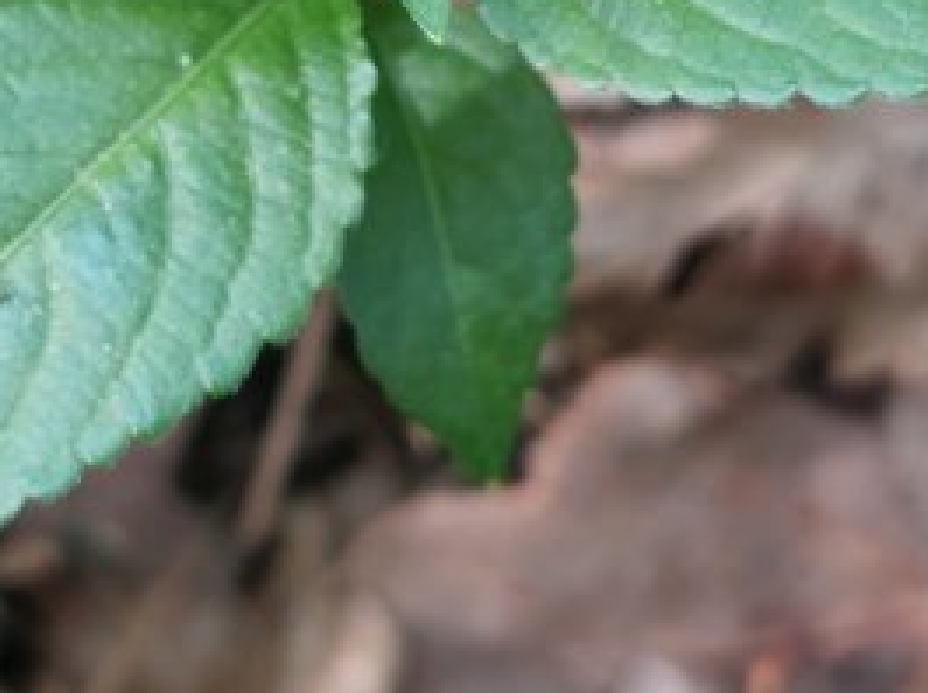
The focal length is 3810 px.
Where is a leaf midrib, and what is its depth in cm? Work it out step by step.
Position in the image: (428, 197)
Edges: (376, 43), (474, 365)
Span in the image = sqrt((474 - 376)^2 + (365 - 43)^2) = 337 px
Physical span ≈ 2.5 cm
Depth = focal length * physical span / span in the image = 3810 * 2.5 / 337 = 28.3 cm
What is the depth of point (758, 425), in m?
0.372
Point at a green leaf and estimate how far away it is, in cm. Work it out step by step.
Position in the image: (460, 236)
Edges: (460, 19), (471, 474)
Span in the image = sqrt((471 - 460)^2 + (474 - 19)^2) = 455 px
Physical span ≈ 3.4 cm
Depth = focal length * physical span / span in the image = 3810 * 3.4 / 455 = 28.5 cm
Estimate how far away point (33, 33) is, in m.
0.255
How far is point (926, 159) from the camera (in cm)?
37.1
